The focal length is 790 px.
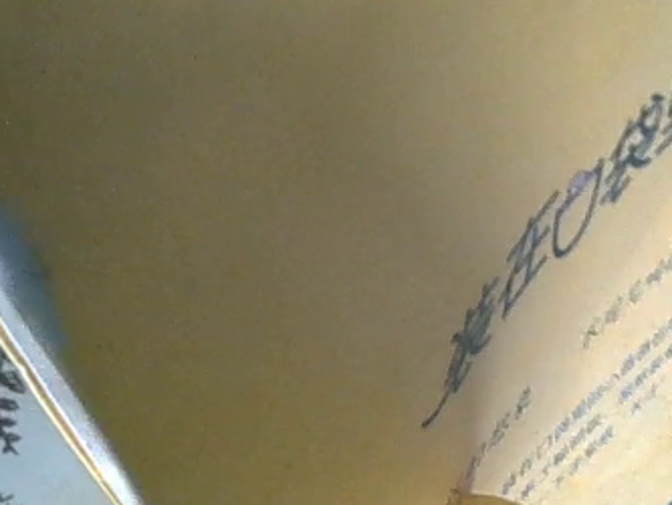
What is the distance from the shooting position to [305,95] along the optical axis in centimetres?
5.3

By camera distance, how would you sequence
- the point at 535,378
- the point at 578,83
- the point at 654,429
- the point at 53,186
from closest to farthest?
the point at 53,186
the point at 578,83
the point at 535,378
the point at 654,429

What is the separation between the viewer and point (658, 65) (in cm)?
7.9

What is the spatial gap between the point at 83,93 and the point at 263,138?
0.042ft

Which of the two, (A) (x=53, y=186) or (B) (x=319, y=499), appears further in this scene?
(B) (x=319, y=499)

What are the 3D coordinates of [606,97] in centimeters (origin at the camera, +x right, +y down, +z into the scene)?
(2.6, -1.5, 7.6)

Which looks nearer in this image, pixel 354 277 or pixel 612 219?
pixel 354 277

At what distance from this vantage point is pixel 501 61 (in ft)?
0.208

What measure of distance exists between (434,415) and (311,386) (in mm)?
20

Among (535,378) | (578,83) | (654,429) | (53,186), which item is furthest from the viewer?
(654,429)

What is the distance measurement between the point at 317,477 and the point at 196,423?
0.058ft

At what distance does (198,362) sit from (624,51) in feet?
0.160

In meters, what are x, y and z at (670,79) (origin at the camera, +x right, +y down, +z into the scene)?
(0.035, -0.018, 0.082)

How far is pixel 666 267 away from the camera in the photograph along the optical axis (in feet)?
0.342

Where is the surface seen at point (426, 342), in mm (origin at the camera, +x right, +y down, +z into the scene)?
(9, 9, 75)

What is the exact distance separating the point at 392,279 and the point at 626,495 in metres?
0.096

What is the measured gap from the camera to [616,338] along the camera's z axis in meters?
0.104

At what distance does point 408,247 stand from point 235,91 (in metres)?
0.023

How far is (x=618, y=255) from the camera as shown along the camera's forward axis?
0.093 meters

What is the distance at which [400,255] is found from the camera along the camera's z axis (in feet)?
0.219

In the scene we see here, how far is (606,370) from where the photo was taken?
10.7 cm

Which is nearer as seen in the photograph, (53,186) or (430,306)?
(53,186)

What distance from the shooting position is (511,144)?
6.9 cm
